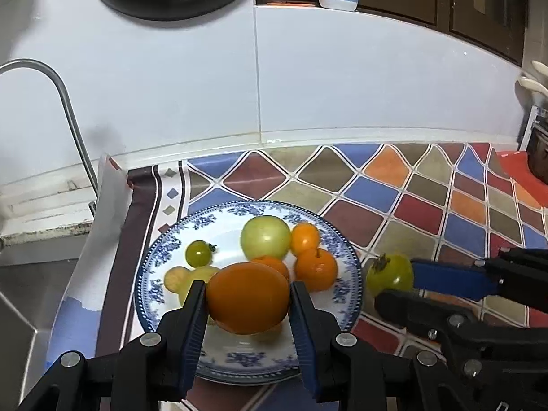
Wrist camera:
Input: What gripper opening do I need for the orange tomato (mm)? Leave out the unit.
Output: 34
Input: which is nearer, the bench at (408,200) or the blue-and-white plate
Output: blue-and-white plate
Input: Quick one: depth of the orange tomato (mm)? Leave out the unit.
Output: 105
